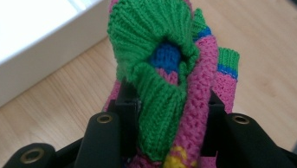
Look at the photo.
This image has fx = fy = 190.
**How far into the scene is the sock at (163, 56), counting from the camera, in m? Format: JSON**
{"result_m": 0.083}

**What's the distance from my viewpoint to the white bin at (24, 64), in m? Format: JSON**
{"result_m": 0.168}

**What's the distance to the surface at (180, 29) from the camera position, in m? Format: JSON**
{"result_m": 0.085}

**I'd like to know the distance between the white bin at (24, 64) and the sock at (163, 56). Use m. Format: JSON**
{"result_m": 0.147}

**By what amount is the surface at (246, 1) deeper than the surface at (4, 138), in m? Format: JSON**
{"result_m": 0.140}

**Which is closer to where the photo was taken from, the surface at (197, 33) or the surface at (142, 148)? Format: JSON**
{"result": "surface at (142, 148)"}

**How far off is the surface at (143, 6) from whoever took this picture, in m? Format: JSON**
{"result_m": 0.083}

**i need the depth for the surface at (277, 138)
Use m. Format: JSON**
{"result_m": 0.273}

